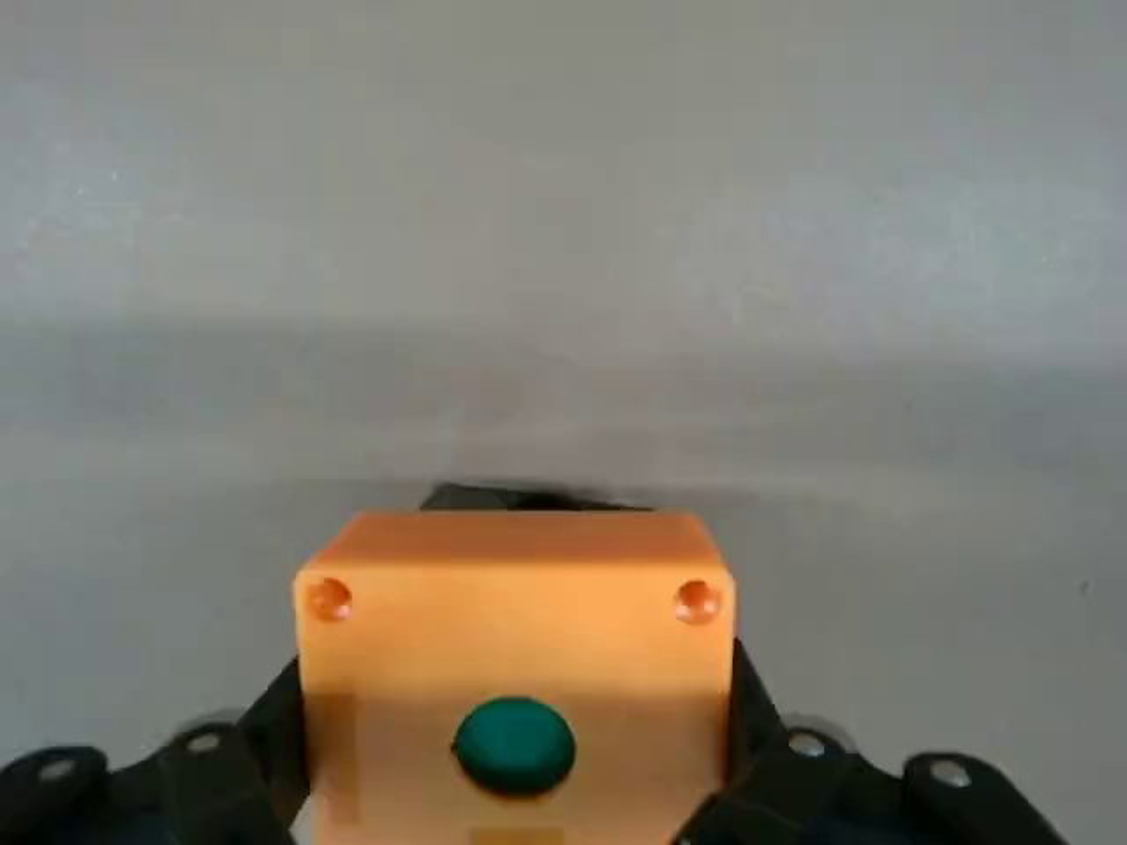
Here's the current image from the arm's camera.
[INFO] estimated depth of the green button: 120 millimeters
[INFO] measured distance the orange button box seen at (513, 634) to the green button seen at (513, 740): 20 millimeters
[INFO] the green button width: 22 millimeters
